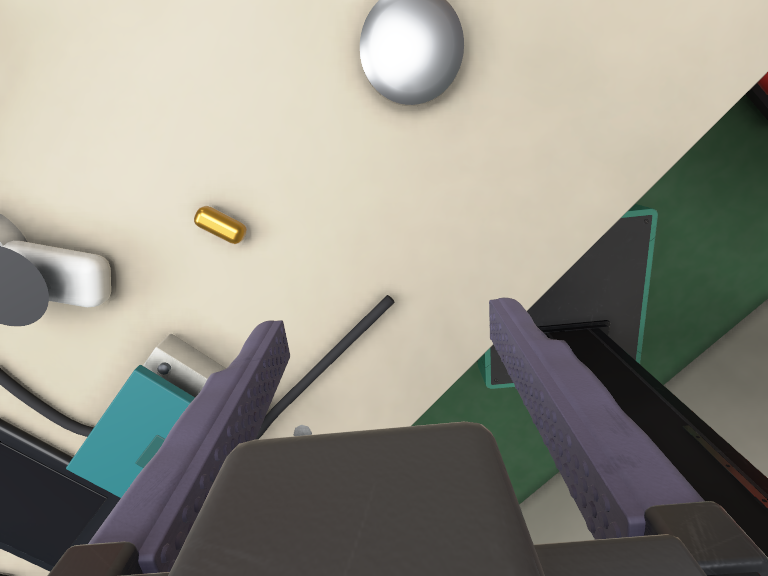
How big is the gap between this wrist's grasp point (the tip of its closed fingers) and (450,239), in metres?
0.286

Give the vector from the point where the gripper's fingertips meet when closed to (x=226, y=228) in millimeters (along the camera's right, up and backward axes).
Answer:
(-156, 75, -243)

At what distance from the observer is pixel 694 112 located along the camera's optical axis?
1.300ft

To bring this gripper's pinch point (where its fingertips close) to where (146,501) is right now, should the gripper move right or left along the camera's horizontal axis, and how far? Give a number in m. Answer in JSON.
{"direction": "left", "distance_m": 0.049}

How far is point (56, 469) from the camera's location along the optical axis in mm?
523

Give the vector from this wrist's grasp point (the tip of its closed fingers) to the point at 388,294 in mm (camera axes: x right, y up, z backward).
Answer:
(4, 9, -291)

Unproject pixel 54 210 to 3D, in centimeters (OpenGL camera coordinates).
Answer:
(-33.5, 7.9, -42.6)

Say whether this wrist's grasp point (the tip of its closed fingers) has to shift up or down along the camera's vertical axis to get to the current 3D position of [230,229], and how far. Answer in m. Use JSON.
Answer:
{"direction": "up", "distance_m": 0.074}

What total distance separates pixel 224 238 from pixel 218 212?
1.04 inches

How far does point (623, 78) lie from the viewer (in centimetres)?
38.6

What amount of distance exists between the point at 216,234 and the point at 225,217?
19mm

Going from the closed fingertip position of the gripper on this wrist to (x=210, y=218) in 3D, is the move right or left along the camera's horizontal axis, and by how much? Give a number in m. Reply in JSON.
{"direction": "left", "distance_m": 0.170}

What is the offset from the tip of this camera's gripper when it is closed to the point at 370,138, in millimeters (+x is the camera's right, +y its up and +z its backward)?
(-14, 160, -235)

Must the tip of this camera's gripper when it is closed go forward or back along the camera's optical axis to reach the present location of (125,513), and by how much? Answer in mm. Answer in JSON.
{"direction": "back", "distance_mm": 86}

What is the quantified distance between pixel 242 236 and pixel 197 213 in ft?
0.152

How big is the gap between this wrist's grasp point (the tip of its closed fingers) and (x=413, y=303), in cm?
29.6

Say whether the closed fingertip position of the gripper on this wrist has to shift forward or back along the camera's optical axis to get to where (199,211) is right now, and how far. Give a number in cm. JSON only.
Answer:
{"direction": "forward", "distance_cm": 23.9}

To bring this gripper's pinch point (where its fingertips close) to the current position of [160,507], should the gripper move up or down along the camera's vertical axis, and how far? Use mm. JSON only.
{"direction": "down", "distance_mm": 27}

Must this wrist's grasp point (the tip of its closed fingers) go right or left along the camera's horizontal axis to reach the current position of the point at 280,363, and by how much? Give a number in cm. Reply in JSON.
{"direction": "left", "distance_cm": 4.0}

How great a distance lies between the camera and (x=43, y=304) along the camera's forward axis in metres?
0.393
